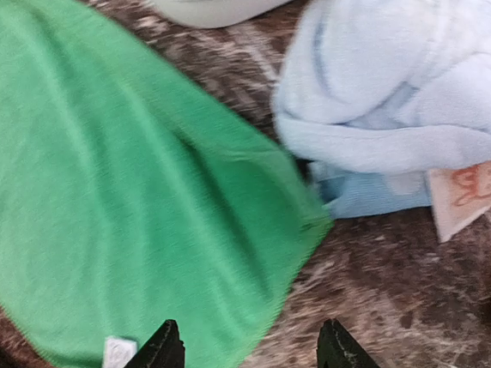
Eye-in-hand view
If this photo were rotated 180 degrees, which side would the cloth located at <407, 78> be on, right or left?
Left
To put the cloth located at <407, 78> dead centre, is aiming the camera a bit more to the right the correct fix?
Yes
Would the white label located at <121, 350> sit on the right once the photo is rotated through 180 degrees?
Yes
